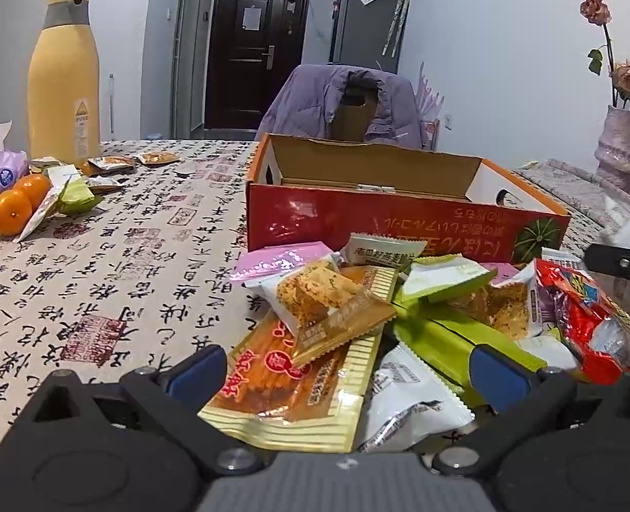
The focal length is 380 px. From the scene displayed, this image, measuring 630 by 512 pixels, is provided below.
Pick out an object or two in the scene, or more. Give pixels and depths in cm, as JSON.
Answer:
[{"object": "orange-gold packet", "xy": [291, 384], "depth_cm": 18.6}, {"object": "purple jacket", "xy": [305, 103], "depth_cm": 123.6}, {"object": "open red cardboard box", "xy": [393, 215], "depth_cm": 31.8}, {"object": "tall yellow bottle", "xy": [64, 78], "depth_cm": 46.1}]

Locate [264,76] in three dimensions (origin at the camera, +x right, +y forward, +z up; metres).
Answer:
(-0.667, 4.382, 2.239)

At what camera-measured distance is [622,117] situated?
62.0 centimetres

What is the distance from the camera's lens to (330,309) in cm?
19.3

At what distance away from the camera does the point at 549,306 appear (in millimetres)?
260

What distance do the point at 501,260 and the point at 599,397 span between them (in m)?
0.31

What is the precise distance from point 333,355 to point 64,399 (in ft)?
0.46

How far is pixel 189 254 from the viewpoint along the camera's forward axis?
331 mm

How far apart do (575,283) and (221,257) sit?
0.990ft

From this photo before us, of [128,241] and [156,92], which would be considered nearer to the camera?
[128,241]

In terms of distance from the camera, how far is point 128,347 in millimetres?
221

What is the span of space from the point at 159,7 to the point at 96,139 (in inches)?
102.09

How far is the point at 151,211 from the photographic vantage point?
412mm

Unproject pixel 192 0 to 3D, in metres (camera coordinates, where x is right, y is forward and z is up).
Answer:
(-1.361, 3.218, 2.667)

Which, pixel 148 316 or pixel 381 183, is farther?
pixel 381 183

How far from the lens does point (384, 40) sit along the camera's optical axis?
275.8 centimetres

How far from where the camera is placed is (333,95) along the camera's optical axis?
1225 mm
